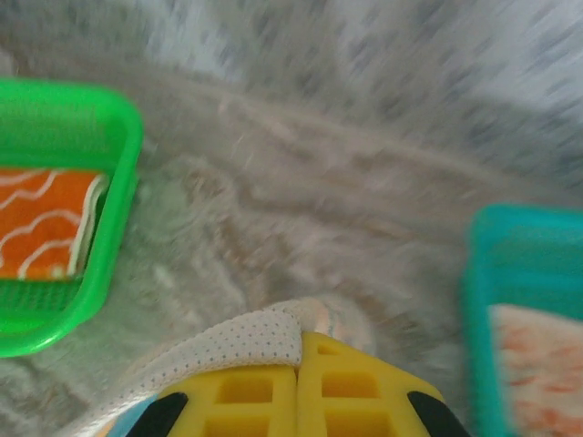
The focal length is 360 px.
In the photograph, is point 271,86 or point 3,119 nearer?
point 3,119

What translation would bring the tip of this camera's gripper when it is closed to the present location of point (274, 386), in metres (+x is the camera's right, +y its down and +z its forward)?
(-0.004, -0.004, -0.026)

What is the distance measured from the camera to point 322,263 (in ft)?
1.329

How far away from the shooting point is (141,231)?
0.411 metres

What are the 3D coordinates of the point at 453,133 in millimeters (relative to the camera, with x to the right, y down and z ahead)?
(210, -112, 462)

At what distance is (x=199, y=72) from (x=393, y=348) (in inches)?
17.70

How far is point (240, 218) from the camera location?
0.423m

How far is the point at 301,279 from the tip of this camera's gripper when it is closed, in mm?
305

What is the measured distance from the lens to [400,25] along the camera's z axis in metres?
0.361

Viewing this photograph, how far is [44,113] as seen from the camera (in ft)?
1.269

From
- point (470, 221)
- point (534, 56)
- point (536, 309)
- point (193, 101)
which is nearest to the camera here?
point (534, 56)

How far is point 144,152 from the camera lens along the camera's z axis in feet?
1.496

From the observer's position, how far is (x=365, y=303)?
38.8 cm

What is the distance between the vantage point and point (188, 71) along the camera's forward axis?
0.520m

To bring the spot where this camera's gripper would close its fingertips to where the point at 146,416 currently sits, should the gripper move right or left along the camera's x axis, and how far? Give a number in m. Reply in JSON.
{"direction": "left", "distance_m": 0.025}

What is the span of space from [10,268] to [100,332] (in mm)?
108

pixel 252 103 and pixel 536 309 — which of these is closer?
pixel 536 309

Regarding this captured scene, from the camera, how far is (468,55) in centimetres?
36.5

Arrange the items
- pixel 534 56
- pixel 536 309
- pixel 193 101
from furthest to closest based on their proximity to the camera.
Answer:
1. pixel 193 101
2. pixel 536 309
3. pixel 534 56

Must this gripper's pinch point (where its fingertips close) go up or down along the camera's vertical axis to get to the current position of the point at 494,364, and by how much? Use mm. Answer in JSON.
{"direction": "down", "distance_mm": 75}

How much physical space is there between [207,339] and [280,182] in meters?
0.376

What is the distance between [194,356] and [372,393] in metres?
0.036

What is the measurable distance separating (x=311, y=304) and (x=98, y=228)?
22.0cm

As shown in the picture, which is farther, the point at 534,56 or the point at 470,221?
the point at 470,221

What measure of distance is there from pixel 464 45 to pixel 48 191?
470mm

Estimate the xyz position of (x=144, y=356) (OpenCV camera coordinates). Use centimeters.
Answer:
(-15.0, 13.9, 35.6)

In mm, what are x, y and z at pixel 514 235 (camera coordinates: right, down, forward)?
(214, 16, 342)
